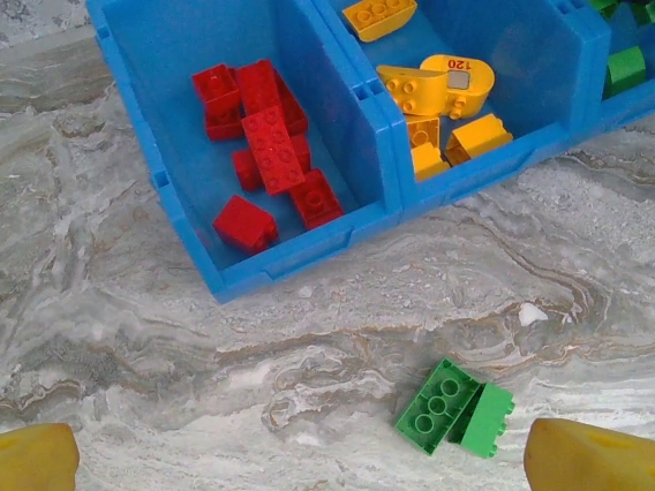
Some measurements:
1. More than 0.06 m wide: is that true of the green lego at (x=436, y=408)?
no
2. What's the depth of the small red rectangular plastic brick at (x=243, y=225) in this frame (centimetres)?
~35.9 cm
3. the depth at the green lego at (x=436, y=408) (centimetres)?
~32.7 cm
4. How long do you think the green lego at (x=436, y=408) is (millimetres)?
~63 mm
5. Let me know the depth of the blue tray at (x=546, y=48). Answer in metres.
~0.325 m
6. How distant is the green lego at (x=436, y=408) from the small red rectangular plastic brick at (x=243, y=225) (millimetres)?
~200 mm
